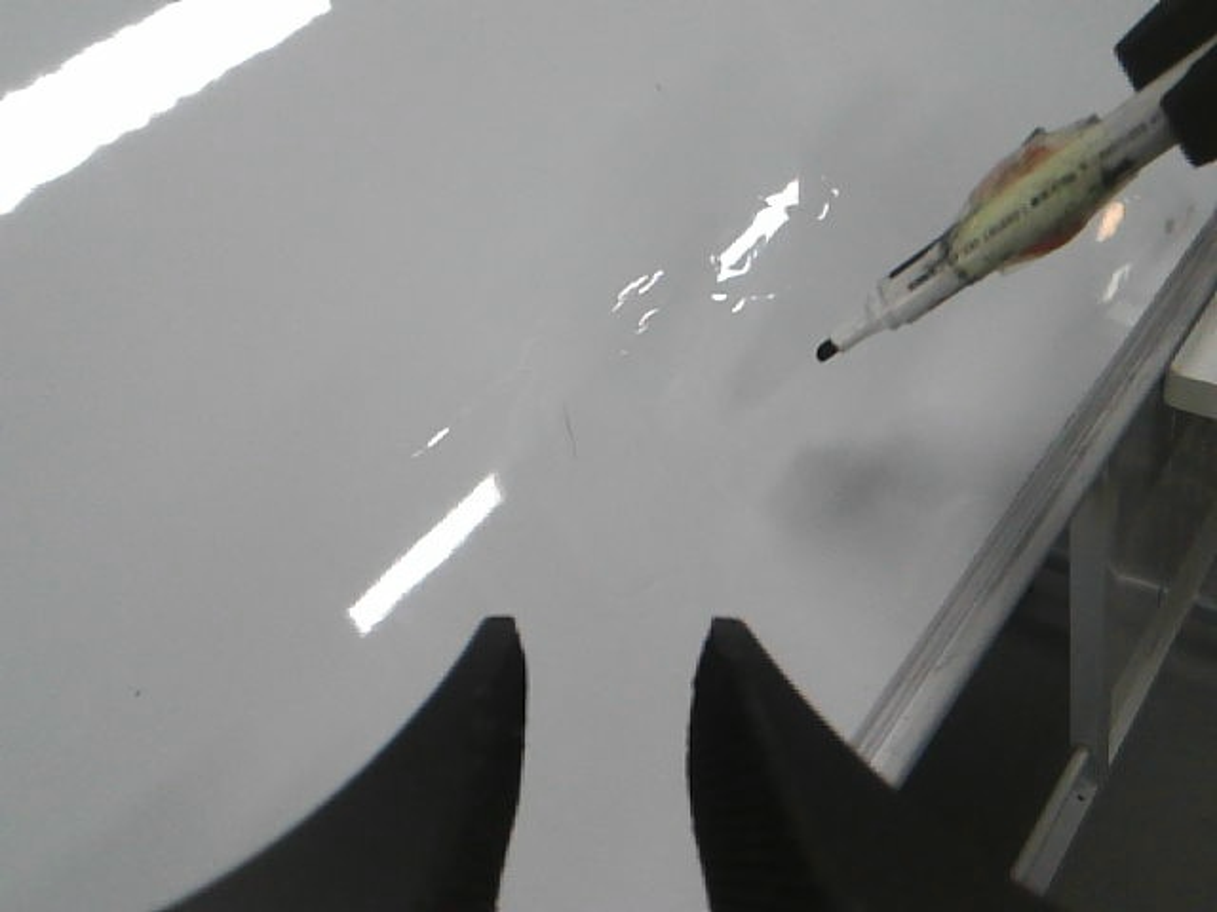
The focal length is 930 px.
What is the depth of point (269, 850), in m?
0.067
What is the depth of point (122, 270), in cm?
22.3
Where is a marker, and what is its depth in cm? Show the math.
Position in the image: (1041, 194)
Opposite edges: (993, 172), (1060, 246)
Size in the image = sqrt((1060 - 993)**2 + (246 - 172)**2) = 100 px
True size ~ 2.6 cm
Distance = focal length * true size / size in the image = 930 * 2.6 / 100 = 24.2 cm
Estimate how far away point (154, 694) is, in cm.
20.7
